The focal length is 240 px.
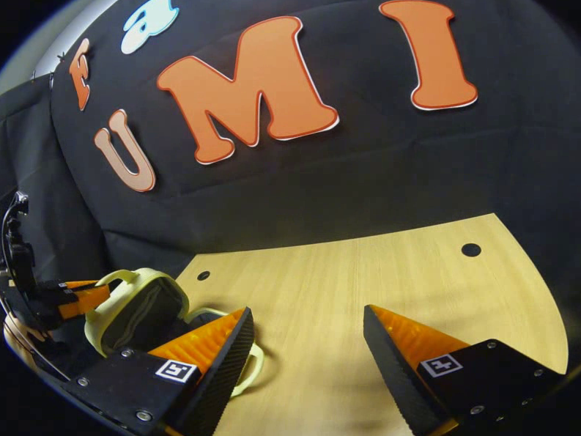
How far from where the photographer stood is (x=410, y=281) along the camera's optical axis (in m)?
0.48

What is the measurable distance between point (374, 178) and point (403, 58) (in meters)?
0.31

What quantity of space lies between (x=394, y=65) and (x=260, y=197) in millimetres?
472

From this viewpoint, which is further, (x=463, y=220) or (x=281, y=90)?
(x=463, y=220)

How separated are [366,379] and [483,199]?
1.880ft

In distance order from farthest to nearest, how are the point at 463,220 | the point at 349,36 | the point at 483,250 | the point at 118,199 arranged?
the point at 118,199 > the point at 463,220 > the point at 483,250 > the point at 349,36

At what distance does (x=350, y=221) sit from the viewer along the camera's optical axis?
2.030 ft

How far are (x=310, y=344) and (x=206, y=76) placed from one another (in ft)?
2.19

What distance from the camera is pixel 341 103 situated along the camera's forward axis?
0.40 metres

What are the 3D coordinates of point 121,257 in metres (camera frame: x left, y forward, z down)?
(0.747, 0.833, 0.204)

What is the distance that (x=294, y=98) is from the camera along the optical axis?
0.40 m

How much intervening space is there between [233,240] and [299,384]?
542mm

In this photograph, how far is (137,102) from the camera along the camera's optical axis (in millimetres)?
446

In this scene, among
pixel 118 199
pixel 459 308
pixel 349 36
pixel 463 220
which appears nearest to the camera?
pixel 349 36

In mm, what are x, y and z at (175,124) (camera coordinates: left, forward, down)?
(282, 483, -251)

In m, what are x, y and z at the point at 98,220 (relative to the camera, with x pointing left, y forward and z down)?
(0.855, 0.791, 0.025)

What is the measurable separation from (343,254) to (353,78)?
1.647ft

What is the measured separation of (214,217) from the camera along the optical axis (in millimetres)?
692

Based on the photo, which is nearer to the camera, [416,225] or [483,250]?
[483,250]

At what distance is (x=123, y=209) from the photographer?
72.0cm

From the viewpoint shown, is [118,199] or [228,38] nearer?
[228,38]

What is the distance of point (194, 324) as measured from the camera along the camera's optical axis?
52.0 cm

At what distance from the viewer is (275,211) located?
63.5cm
